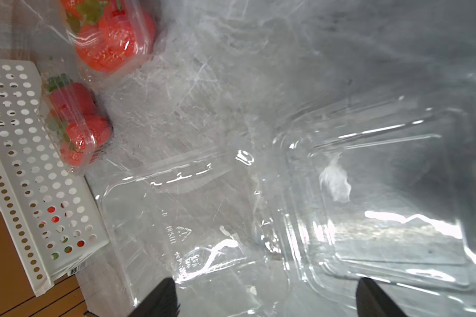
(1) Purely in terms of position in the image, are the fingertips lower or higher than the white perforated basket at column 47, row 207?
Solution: lower
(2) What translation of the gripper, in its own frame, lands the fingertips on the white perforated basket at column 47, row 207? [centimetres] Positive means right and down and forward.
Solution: -31, 13, 21
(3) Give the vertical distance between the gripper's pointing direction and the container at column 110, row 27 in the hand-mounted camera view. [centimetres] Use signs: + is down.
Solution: -8
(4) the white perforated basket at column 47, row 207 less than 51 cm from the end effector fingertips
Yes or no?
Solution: yes
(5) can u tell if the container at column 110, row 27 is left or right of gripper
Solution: left
